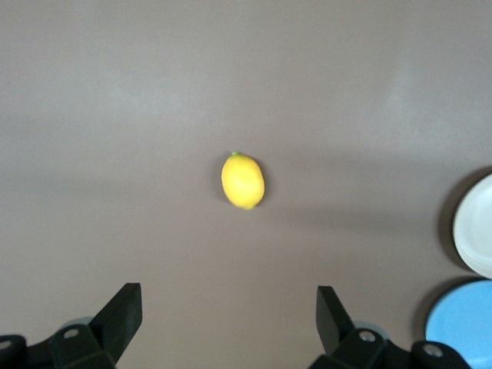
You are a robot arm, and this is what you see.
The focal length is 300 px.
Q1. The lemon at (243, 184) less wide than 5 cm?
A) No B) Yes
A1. A)

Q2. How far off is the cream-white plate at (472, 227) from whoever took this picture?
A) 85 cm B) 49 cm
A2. B)

